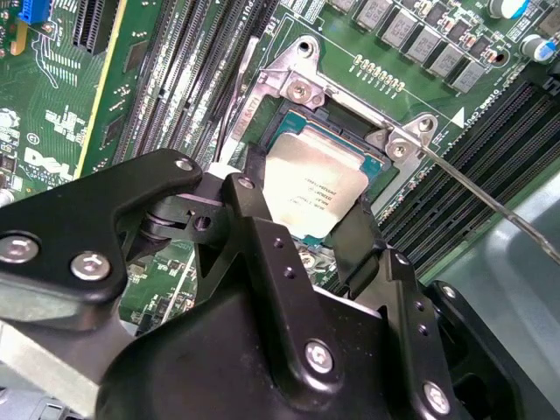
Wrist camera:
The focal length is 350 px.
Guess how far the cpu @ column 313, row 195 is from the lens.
14.6 cm
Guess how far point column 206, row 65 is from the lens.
12.6 cm
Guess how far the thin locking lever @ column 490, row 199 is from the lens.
10.2 cm
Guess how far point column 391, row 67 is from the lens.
12.5 cm
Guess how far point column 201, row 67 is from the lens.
12.7 cm
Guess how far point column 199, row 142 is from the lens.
14.3 cm
